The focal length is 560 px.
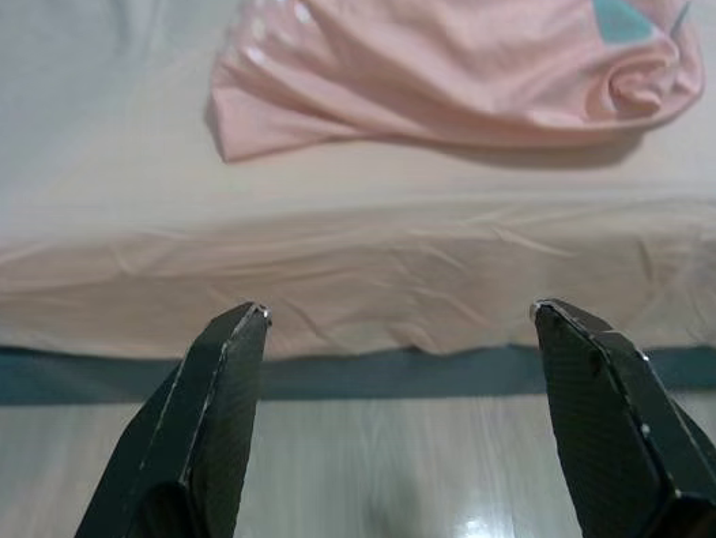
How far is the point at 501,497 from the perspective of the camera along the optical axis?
0.709m

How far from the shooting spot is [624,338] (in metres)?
0.086

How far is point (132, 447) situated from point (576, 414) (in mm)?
68

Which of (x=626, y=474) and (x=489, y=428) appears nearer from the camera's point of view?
(x=626, y=474)

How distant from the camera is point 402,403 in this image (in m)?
0.774

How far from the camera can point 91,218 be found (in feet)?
1.544

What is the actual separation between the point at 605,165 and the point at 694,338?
243 millimetres

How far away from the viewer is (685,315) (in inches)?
20.98

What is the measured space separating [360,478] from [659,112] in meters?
0.552

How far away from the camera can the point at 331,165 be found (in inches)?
18.22

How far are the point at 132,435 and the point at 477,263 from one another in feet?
1.390

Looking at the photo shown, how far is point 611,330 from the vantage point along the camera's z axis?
89 mm

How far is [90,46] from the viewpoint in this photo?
617 millimetres

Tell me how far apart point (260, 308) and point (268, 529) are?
676mm

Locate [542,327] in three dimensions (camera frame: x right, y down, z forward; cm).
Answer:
(3.7, 1.2, 11.1)

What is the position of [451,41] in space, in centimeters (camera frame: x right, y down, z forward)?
(6.7, -16.3, 39.5)

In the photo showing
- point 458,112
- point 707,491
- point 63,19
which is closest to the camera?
point 707,491

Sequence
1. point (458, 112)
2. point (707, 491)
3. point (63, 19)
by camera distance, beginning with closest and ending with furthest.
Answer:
point (707, 491), point (458, 112), point (63, 19)

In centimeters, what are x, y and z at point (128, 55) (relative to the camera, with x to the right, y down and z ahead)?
(-24.8, -23.1, 59.8)

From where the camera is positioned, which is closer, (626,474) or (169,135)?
(626,474)

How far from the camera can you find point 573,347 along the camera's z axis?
0.094m

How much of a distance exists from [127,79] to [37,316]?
0.252m
